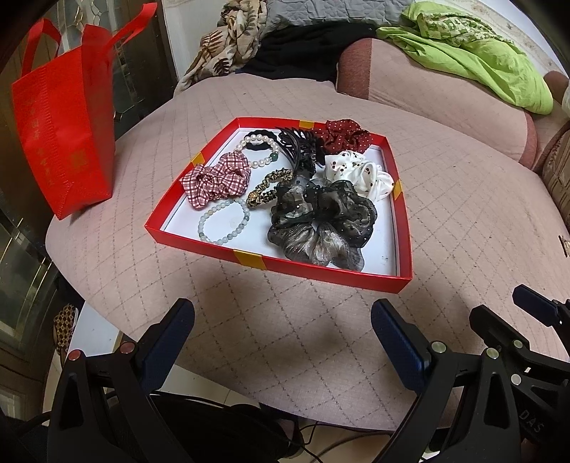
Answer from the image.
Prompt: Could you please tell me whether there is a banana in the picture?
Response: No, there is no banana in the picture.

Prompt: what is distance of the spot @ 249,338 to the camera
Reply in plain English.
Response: The distance from the camera to the spot @ 249,338 is 169 mm.

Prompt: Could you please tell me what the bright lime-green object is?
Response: A crumpled piece of fabric

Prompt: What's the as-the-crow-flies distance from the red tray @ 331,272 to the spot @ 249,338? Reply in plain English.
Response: The red tray @ 331,272 and the spot @ 249,338 are 88 mm apart.

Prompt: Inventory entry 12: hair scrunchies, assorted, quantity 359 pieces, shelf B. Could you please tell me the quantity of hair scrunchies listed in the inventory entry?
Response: 359 pieces

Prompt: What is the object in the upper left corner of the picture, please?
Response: A red bag with handles

